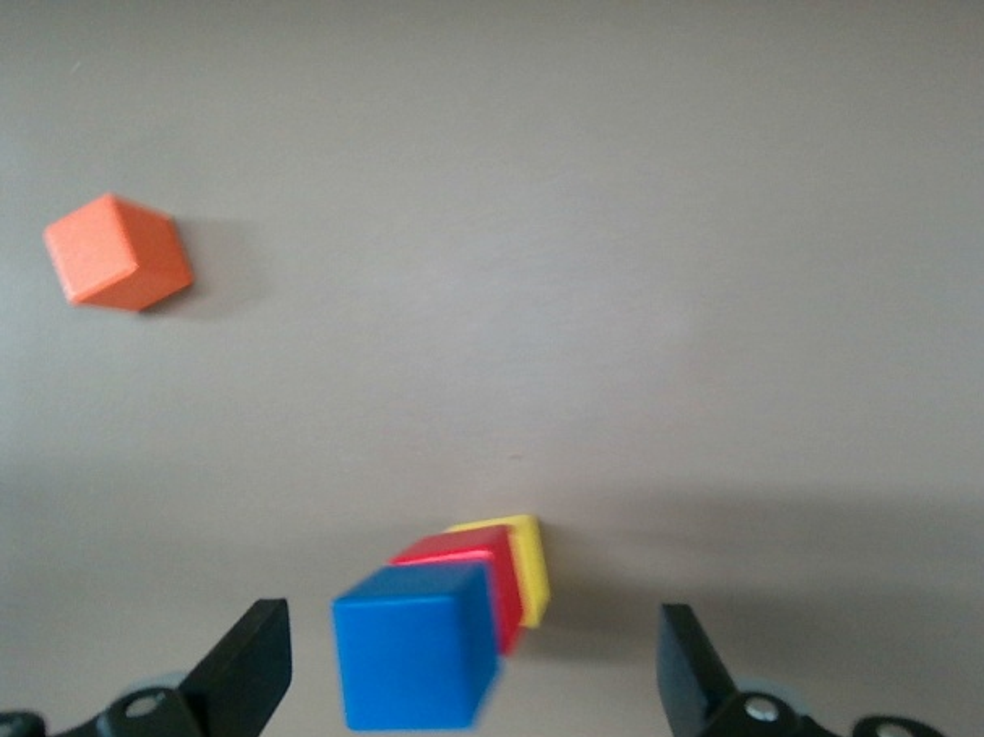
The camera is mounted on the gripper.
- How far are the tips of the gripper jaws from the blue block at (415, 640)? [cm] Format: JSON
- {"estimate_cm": 7.0}
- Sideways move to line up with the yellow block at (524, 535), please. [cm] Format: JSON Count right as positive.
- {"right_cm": 1.3}
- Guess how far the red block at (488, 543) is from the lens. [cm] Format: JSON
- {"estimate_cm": 28.1}
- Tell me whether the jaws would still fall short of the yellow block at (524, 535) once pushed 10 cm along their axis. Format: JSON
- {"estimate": true}
